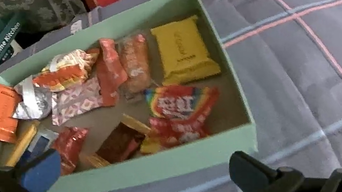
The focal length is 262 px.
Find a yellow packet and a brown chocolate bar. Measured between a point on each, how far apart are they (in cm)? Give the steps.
Yellow packet: pixel (184, 51), depth ≈ 32.8 cm
Brown chocolate bar: pixel (120, 143), depth ≈ 30.0 cm
Difference in the image plane ≈ 13.5 cm
Depth difference = 32.8 − 30.0 = 2.8 cm
Straight-line distance = √(difference in the image plane² + depth difference²) = √(13.5² + 2.8²) = 13.8 cm
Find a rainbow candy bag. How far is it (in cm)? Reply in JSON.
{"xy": [180, 104], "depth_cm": 27.3}
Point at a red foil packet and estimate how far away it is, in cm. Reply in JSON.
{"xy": [71, 146], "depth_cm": 30.2}
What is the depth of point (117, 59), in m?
0.35
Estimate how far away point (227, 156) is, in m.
0.24
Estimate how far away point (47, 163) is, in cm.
10.7
